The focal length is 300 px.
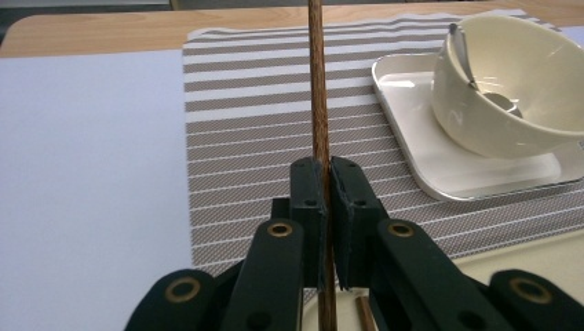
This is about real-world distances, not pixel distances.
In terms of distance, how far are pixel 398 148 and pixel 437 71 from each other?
6.5 centimetres

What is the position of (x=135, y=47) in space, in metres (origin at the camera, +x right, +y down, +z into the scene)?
(-0.161, -0.120, 0.304)

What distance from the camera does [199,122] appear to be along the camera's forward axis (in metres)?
0.241

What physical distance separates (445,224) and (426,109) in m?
0.109

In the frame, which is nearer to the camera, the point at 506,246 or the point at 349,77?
the point at 506,246

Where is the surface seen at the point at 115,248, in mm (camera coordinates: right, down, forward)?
(-110, 52, 184)

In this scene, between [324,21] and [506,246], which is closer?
[506,246]

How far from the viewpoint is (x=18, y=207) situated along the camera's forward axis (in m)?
0.192

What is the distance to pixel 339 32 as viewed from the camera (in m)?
0.326

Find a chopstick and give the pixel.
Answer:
(317, 90)

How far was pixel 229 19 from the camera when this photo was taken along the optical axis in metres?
0.348

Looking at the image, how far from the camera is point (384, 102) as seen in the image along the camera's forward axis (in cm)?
25.4

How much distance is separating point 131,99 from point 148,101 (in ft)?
0.044

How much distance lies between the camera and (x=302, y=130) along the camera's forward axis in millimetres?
246

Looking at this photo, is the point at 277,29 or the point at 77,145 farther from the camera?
the point at 277,29

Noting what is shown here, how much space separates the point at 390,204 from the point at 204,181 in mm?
135

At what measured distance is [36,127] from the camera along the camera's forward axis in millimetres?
225

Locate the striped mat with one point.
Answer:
(248, 104)

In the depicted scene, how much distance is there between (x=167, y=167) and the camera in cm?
21.7
